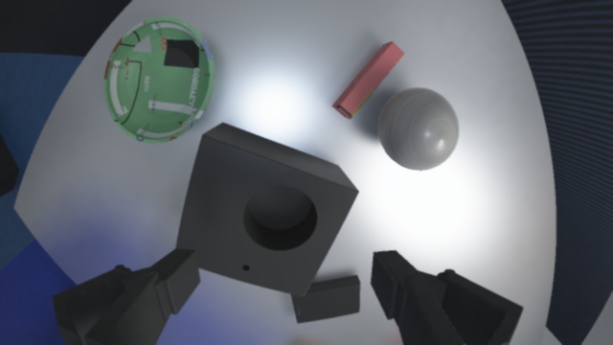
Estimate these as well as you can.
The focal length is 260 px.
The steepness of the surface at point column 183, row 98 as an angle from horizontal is 2 degrees.
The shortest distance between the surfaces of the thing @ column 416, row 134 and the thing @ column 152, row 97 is 4.2 inches.
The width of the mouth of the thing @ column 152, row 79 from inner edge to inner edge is 3.1 inches.
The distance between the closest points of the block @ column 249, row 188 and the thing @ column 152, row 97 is 0.4 inches.
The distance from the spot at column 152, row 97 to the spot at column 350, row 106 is 5.5 inches.
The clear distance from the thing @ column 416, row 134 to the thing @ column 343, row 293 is 4.5 inches.
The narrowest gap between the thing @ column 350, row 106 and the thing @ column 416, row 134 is 0.4 inches.
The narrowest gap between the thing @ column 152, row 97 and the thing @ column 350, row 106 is 3.1 inches.
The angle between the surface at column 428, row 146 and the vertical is 69 degrees.
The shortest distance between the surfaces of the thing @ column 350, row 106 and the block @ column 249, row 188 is 1.4 inches.
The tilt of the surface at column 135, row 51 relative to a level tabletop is 45 degrees.
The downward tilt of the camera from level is 71 degrees.
